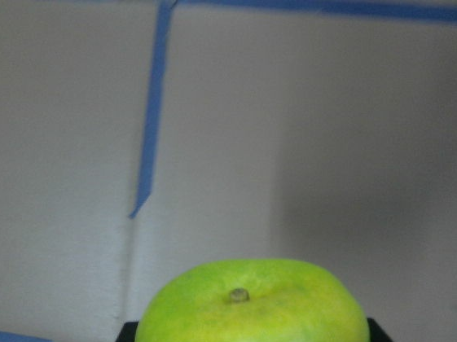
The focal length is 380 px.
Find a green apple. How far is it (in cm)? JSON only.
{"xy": [236, 325], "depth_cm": 12.0}
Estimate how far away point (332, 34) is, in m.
0.22
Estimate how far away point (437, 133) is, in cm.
22.3
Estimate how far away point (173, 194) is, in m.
0.25
